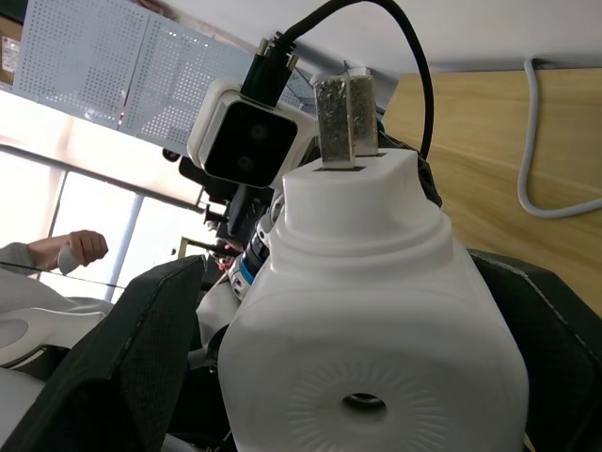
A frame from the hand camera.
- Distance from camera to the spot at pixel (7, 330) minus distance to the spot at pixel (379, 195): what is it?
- ~8.1 inches
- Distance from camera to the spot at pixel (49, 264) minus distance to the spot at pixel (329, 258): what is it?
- ~31.8 inches
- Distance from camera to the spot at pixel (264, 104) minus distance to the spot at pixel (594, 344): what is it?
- ~4.9 inches
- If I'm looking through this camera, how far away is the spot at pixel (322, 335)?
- ~2.7 inches
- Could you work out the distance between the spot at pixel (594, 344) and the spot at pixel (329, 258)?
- ~1.8 inches
